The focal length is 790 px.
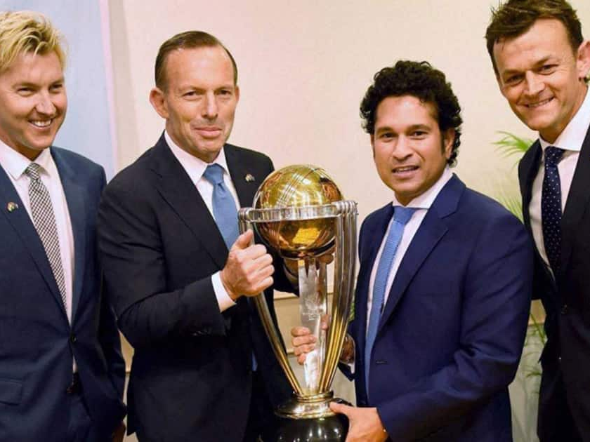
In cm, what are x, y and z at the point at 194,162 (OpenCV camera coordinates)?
(-27, -16, 214)

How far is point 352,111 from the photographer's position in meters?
3.62

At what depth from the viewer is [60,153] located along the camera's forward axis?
2374 mm

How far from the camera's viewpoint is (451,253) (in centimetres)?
197

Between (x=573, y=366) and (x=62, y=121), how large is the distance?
156cm

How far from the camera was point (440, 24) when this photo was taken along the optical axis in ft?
12.4

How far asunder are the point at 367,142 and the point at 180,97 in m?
1.67

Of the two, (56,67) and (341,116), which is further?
(341,116)

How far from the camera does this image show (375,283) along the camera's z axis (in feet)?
6.87

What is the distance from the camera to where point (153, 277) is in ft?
6.54

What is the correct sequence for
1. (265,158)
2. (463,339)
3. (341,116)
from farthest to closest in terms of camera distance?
(341,116)
(265,158)
(463,339)

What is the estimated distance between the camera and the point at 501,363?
1885mm

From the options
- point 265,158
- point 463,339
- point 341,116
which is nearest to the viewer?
point 463,339

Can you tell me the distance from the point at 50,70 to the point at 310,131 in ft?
5.16

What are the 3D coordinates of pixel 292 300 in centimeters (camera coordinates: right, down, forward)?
(-1, 35, 347)

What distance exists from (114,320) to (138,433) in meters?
0.46

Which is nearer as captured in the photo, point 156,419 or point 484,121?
point 156,419

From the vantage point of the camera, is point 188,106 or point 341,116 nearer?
point 188,106

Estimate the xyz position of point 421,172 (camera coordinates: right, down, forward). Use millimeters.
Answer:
(328, -127, 2059)

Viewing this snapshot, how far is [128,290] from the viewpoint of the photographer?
1991 millimetres

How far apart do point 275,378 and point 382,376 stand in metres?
0.31

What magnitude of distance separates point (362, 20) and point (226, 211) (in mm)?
1816

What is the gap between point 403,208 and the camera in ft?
7.01
